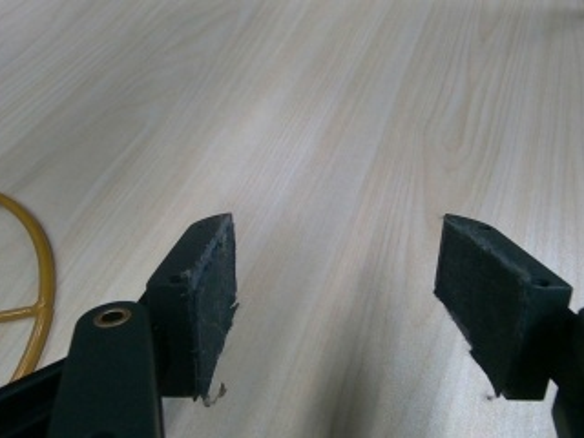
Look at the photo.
Of pixel [433, 302] and pixel [375, 117], which one is farther from the camera? Tell me briefly.
Looks like pixel [375, 117].

Is distance camera to pixel [245, 320] smaller than 6cm?
no

Based on this photo, what's the distance between pixel [322, 285] and pixel [245, 320], in cm? Tell me briefly.
The distance is about 3.3cm.

How far is pixel [375, 93] located from pixel [198, 280], in cm? Tell me briefly.
approx 18.6cm

I'd like the distance from the camera to pixel [205, 192]. Give it in cm. Tell me briefly.
Depth: 19.2cm.

